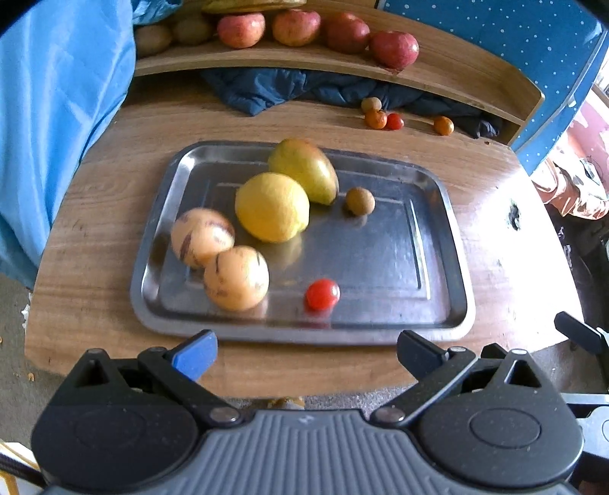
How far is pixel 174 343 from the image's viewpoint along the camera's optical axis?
7.80 inches

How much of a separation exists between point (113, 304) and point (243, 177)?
0.586 ft

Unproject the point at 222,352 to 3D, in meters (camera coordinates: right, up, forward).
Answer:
(-0.065, -0.069, 0.203)

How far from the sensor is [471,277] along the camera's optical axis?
0.27 meters

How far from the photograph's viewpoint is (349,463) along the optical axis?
0.141 feet

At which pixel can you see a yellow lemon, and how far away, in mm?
(271, 206), 211 mm

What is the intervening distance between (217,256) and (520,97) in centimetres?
56.6

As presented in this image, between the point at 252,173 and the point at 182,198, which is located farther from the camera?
the point at 252,173

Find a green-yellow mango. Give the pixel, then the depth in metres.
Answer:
(304, 169), 0.236 metres

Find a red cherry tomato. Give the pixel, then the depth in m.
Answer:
(323,294), 0.216 m

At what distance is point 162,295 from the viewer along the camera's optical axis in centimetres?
21.4

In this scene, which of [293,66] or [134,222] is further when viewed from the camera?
[293,66]

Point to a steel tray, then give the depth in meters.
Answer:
(448, 244), 0.269 meters

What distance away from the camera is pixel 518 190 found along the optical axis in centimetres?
34.9

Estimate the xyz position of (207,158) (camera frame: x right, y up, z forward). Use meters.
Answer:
(-0.108, 0.114, 0.278)

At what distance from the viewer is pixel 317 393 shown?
201mm

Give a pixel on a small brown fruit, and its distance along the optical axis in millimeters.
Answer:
(360,200), 260 millimeters

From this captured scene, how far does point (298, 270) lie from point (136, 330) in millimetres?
149

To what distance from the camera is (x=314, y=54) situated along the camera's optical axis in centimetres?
30.5

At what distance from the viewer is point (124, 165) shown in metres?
0.27

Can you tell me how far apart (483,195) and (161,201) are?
0.39m

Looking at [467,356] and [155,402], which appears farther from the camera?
[467,356]
